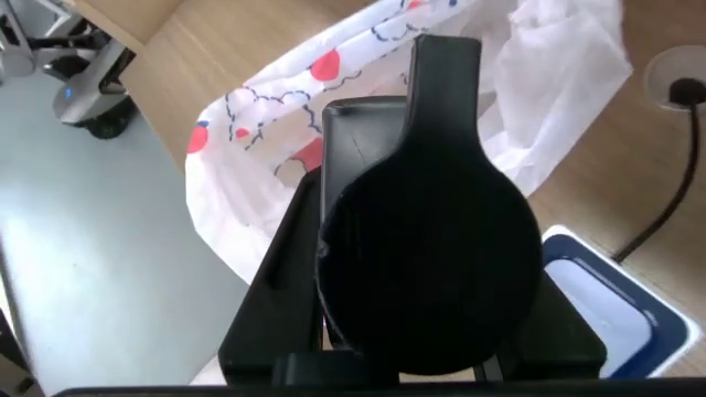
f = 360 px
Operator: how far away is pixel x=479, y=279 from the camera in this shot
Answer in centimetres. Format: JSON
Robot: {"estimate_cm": 6.2}
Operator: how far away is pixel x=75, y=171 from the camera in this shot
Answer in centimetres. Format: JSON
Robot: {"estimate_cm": 171.5}
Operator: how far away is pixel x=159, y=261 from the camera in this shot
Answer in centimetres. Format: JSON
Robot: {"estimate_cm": 138.8}
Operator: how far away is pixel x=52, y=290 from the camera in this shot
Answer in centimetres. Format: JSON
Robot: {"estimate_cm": 154.7}
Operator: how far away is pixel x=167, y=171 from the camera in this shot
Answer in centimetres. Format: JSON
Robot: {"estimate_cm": 150.4}
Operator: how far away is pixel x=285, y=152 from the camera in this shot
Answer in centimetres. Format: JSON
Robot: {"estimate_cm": 35.2}
